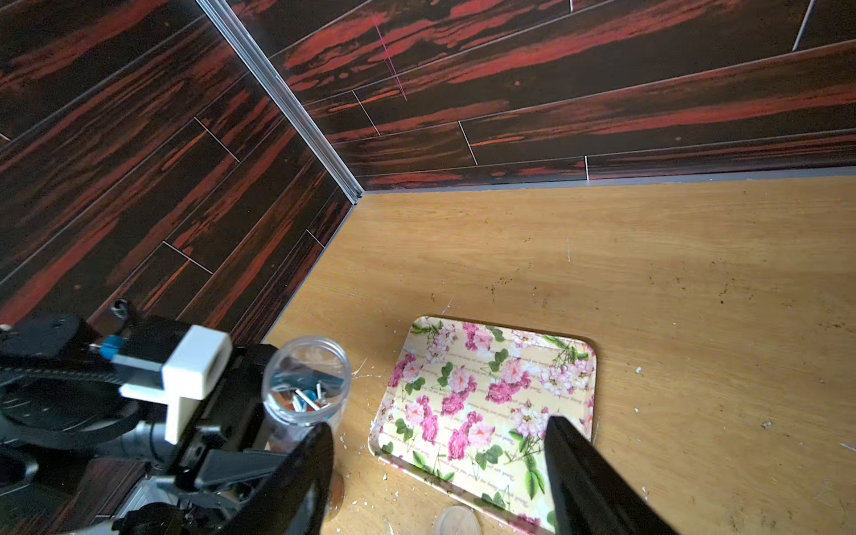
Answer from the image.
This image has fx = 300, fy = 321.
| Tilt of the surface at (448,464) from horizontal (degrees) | 2 |
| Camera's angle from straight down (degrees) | 47 |
